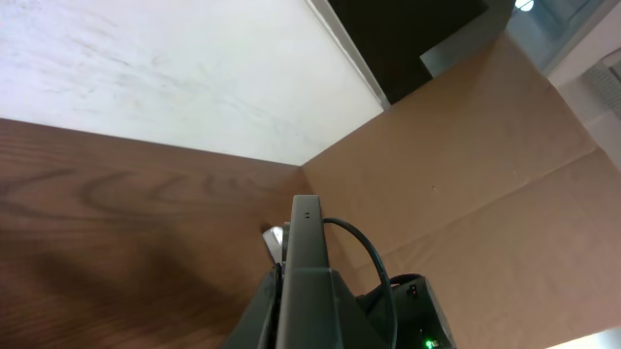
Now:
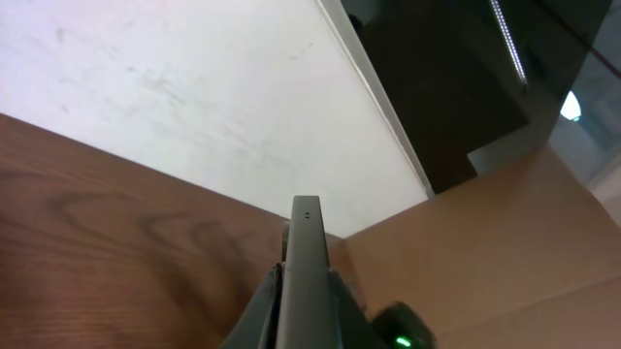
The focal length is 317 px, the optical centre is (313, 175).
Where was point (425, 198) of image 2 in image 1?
[380, 110]
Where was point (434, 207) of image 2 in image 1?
[390, 119]
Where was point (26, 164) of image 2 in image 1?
out of view
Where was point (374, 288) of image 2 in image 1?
[337, 212]
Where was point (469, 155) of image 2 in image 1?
[422, 57]
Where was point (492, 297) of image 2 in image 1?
[453, 202]
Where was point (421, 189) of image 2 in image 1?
[375, 102]
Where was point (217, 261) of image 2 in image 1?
[132, 221]
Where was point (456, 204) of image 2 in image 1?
[413, 112]
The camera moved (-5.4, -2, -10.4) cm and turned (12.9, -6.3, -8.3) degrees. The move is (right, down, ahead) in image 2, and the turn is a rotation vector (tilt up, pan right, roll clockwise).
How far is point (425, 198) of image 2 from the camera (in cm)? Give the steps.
Match in image 1: (380, 110)
Lens distortion: small
Corrected for the turn = (380, 110) rotated by (-12.9, 6.3, 8.3) degrees = (420, 194)
Disparity in x = 420 - 425 = -5 px, too small to triangulate
Depth ≈ 112.2 cm
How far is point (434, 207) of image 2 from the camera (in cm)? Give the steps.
Match in image 1: (390, 119)
Lens distortion: small
Corrected for the turn = (390, 119) rotated by (-12.9, 6.3, 8.3) degrees = (429, 205)
Disparity in x = 429 - 434 = -5 px, too small to triangulate
Depth ≈ 111.0 cm
